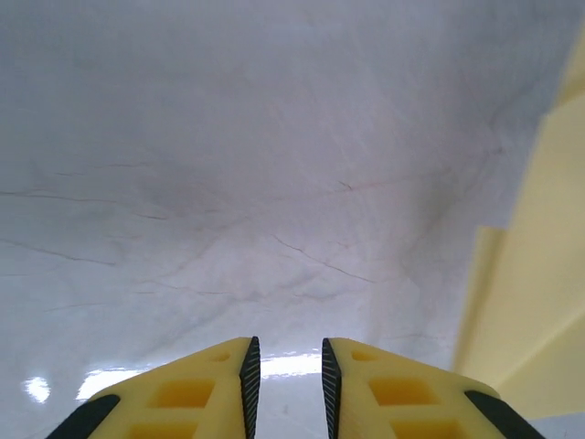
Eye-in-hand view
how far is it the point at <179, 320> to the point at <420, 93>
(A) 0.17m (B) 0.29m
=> (A)
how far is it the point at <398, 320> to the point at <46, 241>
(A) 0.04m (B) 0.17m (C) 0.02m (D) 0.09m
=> (B)
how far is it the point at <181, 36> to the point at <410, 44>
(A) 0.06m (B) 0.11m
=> (B)
